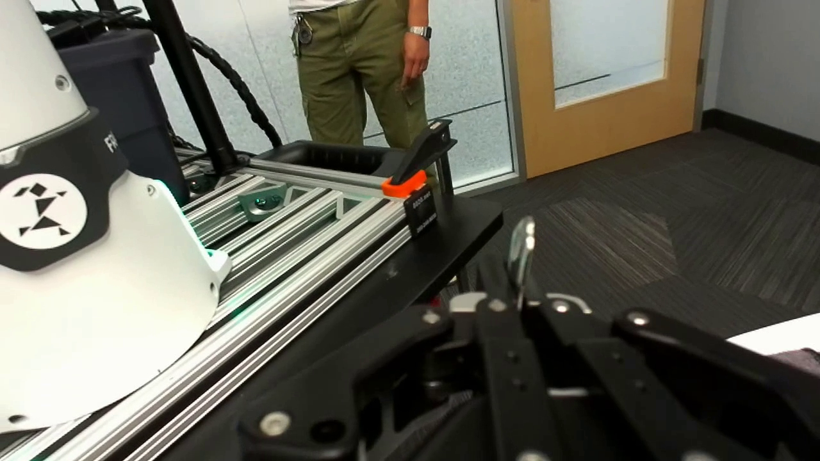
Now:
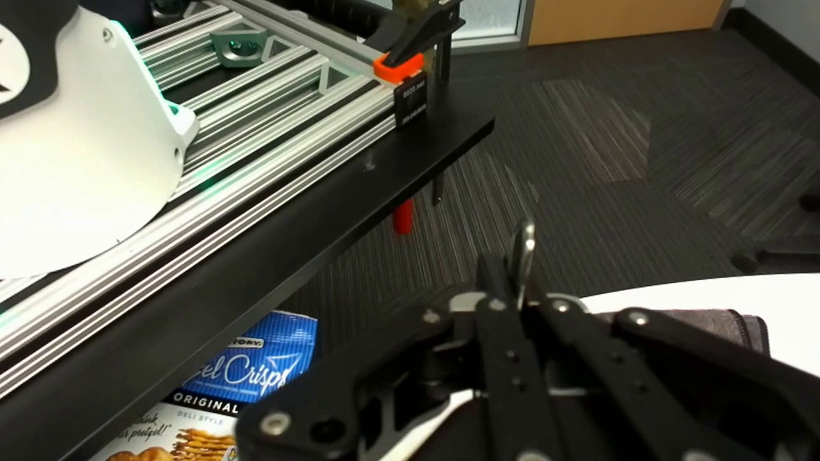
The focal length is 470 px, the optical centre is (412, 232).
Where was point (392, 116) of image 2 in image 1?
[406, 227]
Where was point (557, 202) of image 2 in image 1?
[596, 314]
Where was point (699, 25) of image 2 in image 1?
[680, 131]
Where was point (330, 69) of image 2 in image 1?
[344, 199]
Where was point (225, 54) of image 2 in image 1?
[252, 210]
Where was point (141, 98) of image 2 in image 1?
[179, 240]
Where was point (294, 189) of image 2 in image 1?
[323, 305]
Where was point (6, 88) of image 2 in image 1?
[67, 232]
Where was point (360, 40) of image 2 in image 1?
[368, 174]
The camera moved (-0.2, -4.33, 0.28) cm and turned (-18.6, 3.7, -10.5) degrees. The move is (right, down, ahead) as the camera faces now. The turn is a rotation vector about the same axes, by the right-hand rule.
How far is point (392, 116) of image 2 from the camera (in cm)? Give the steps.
Same point in image 1: (406, 227)
Lens distortion: small
Without the rotation = (406, 227) rotated by (18.6, -3.7, 10.5) degrees = (390, 65)
Disparity in y = 65 - 116 = -51 px
Pixels from centre = 65 - 232 = -167 px
Depth = (focal length * move down - pixels from centre * move ahead) / disparity = (470 * (-4.33) - (-167) * 0.28) / (-51) = (-2035.1 - (-46.76)) / (-51) = -1988.34 / (-51) = 39.0 cm
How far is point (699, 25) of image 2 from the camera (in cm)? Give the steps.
Same point in image 1: (680, 131)
Lens distortion: small
Without the rotation = (680, 131) rotated by (18.6, -3.7, 10.5) degrees = (698, 17)
Disparity in y = 17 - 25 = -8 px, too small to triangulate
Depth ~ 222.3 cm
